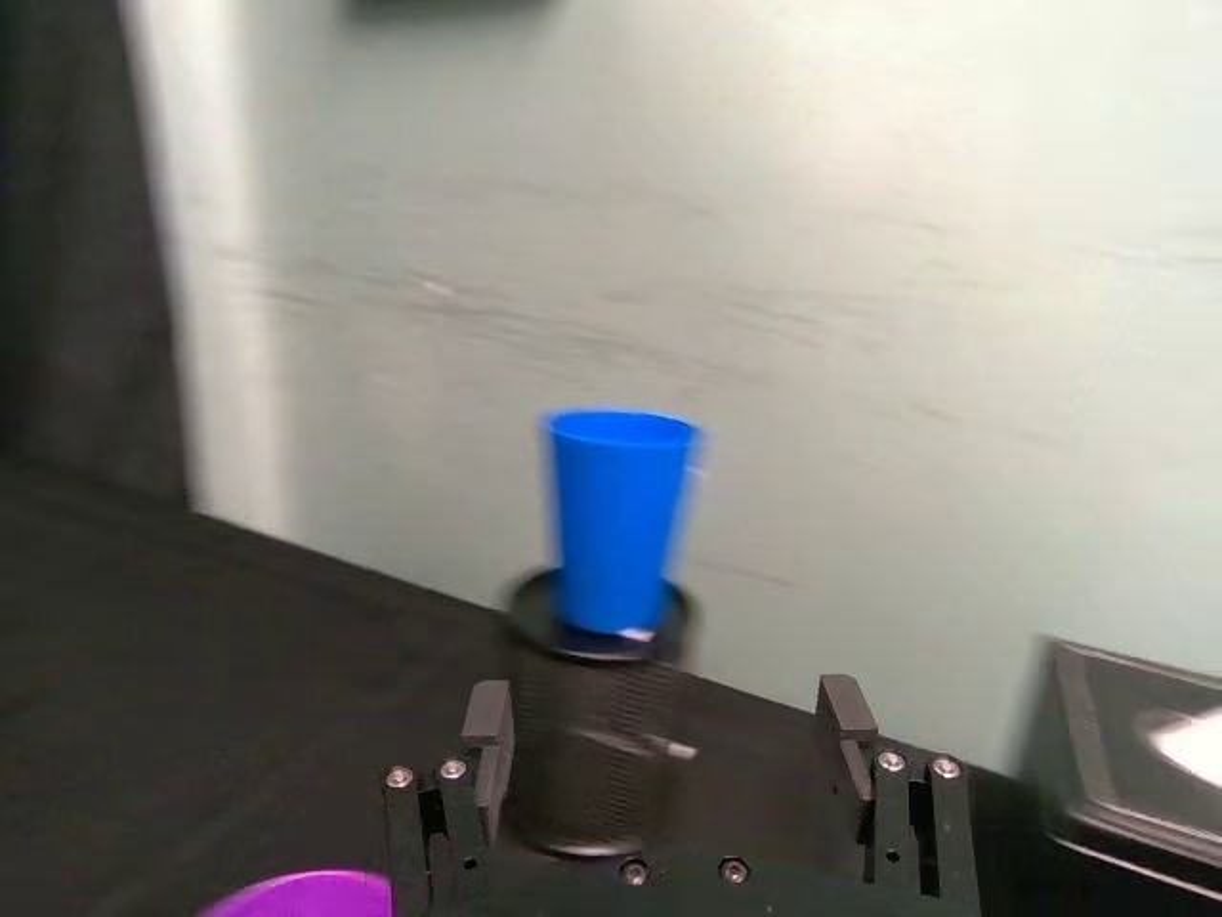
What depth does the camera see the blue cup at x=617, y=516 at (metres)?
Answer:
Close to 0.285 metres.
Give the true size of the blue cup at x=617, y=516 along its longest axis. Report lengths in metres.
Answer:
0.097 metres.
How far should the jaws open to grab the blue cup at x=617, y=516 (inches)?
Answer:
Around 1.9 inches across.
